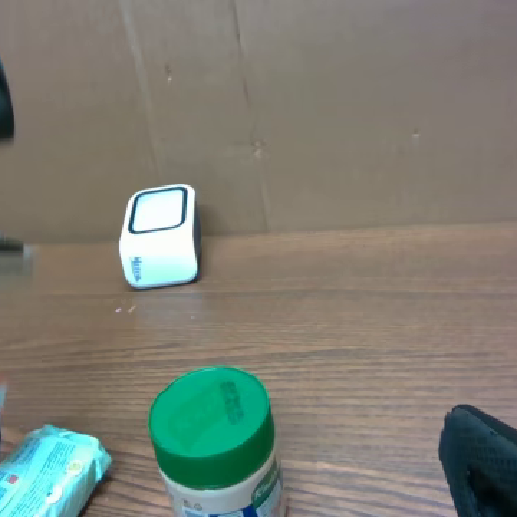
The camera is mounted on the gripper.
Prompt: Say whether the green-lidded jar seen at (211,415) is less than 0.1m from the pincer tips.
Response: no

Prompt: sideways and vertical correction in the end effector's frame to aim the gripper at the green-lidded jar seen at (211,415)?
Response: 0.006m to the left / 0.104m down

